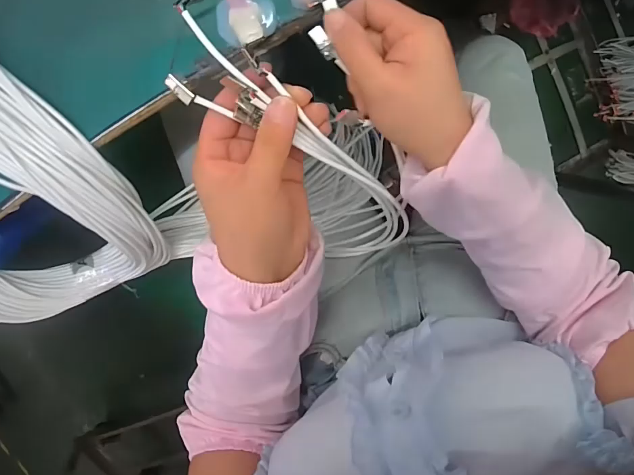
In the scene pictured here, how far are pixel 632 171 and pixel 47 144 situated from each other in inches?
37.60

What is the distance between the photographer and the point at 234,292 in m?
0.235

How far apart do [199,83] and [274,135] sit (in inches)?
2.53

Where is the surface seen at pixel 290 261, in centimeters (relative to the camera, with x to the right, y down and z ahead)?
(-1.6, 1.4, 24.8)

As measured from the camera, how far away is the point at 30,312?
340mm

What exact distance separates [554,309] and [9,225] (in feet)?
3.621

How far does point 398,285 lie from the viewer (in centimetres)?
36.0

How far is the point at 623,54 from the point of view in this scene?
65.9 cm

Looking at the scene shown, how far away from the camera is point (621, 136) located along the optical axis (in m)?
0.986

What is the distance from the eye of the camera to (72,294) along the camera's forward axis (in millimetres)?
360

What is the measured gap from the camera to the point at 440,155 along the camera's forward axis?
22.0 centimetres

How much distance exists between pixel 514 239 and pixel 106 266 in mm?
351

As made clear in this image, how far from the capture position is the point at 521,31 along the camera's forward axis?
904 mm

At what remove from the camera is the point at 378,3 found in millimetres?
193

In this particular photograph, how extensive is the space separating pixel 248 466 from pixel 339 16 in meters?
0.306

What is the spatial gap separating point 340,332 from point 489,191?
0.666 ft

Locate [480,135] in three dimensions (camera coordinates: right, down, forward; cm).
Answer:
(8.9, -5.3, 20.9)

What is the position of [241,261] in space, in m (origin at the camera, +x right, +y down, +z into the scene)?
(-0.042, 0.014, 0.230)
